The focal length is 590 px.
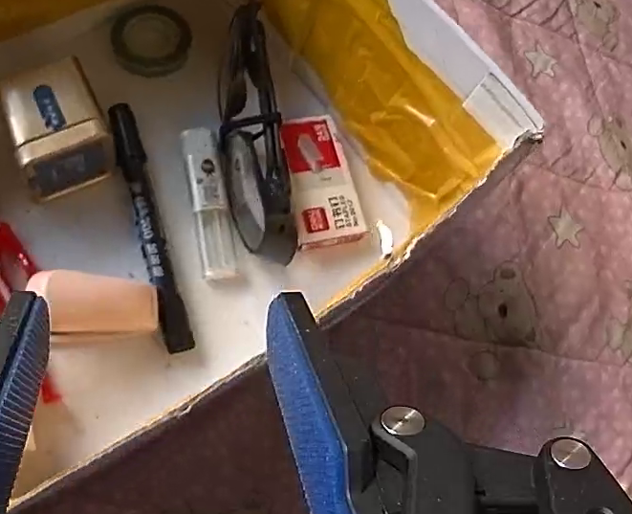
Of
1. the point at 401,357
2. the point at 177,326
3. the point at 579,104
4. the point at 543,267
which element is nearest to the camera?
the point at 177,326

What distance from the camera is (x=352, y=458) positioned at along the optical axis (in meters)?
0.078

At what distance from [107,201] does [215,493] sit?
0.156 metres

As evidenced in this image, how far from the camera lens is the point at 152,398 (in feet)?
0.868

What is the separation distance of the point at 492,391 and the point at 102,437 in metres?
0.203

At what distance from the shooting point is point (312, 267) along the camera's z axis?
30.6 cm

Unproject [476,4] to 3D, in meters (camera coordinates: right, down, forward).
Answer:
(0.127, -0.176, 0.397)

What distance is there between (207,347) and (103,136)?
0.112 m

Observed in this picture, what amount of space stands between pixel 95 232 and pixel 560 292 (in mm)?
272

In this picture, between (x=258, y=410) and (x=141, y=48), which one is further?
(x=141, y=48)

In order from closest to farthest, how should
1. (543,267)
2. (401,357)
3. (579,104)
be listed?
(401,357)
(543,267)
(579,104)

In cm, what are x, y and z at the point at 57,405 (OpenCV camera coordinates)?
(-11.5, 7.3, 25.1)

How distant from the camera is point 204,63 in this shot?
32.5 centimetres

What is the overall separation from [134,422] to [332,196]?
149 mm

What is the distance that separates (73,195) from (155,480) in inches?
5.89

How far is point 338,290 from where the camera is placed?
30.6cm

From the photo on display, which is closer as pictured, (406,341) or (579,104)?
(406,341)

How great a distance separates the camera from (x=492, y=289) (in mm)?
330

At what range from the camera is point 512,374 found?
0.318m

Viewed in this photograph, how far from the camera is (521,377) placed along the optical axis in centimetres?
31.9

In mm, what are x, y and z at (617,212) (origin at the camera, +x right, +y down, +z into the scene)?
(214, -20, 375)

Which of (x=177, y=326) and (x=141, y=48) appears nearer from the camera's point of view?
(x=177, y=326)

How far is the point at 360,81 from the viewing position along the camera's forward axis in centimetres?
29.5
